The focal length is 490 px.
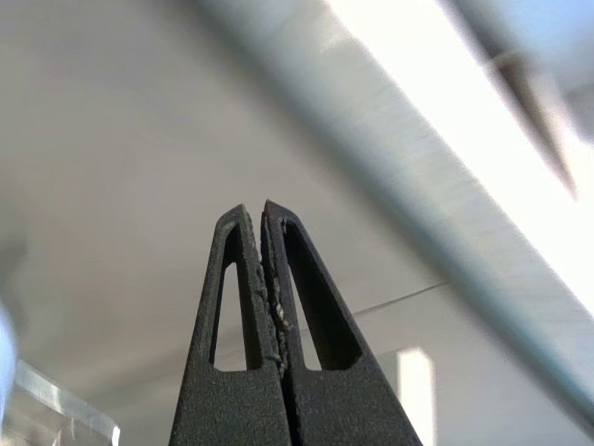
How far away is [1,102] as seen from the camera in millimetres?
255

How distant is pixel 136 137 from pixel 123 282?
15.1 centimetres

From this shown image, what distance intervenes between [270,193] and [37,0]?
0.154 metres

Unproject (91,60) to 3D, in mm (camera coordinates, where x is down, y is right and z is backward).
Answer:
(-80, -101, -234)

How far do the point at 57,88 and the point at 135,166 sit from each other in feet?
0.199

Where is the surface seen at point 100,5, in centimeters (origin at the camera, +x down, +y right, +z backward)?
(-9.7, -8.8, -21.2)

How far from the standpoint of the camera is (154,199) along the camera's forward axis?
0.304 m

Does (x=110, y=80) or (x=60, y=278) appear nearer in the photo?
(x=110, y=80)

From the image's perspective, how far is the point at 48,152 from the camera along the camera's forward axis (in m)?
0.280

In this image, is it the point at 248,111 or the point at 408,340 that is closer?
the point at 248,111

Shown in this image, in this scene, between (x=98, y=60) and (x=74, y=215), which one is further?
(x=74, y=215)

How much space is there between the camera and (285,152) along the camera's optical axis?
0.867 feet

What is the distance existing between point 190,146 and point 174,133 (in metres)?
0.011

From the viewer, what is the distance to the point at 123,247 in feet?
1.122

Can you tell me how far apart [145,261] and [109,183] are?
0.255 feet

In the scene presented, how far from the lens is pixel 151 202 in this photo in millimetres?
306

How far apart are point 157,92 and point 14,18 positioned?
0.074 metres

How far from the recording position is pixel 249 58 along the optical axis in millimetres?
220

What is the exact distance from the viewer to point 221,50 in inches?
8.69

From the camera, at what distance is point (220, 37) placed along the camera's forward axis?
215 millimetres

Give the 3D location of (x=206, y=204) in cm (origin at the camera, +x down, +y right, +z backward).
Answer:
(-1.2, -5.7, -30.3)
